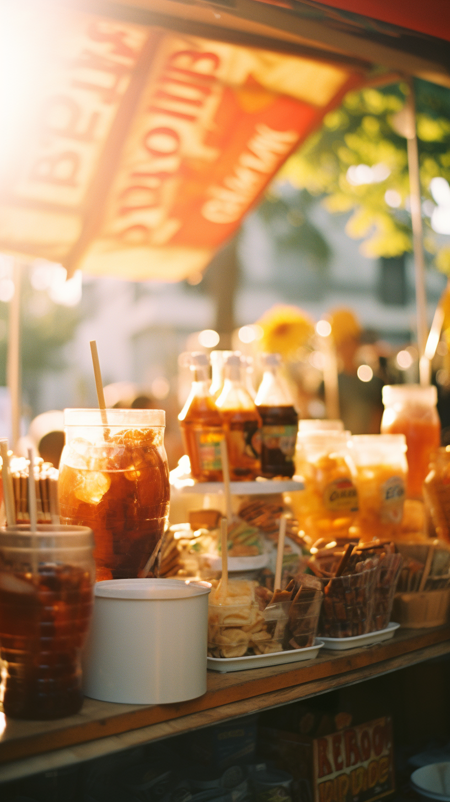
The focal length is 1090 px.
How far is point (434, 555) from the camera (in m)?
1.460
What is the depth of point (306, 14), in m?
1.313
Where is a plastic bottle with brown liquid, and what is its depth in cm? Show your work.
Location: (202, 425)
Endpoints: (196, 353), (205, 481)
Size in the image = sqrt((205 - 196)**2 + (481 - 353)**2) = 128 px
Real size ~ 16.8 cm
Distance from the camera = focal length * real size / size in the image = 1090 * 16.8 / 128 = 143.1 cm
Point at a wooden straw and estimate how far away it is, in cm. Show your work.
Location: (33, 513)
Endpoints: (30, 448), (36, 575)
Size in the image = sqrt((36 - 30)**2 + (575 - 448)**2) = 127 px
Real size ~ 11.9 cm
Distance from the camera = focal length * real size / size in the image = 1090 * 11.9 / 127 = 102.1 cm
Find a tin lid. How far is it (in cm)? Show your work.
Location: (151, 589)
Endpoints: (95, 589), (210, 588)
Size in the image = sqrt((210 - 95)**2 + (589 - 588)**2) = 115 px
Real size ~ 11.8 cm
Distance from the camera = focal length * real size / size in the image = 1090 * 11.8 / 115 = 111.8 cm
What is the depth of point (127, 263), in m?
1.833
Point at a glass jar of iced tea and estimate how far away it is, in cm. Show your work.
Location: (117, 486)
Endpoints: (108, 409), (128, 578)
Size in the image = sqrt((128 - 108)**2 + (578 - 409)**2) = 170 px
Real size ~ 18.6 cm
Distance from the camera = focal length * real size / size in the image = 1090 * 18.6 / 170 = 119.3 cm
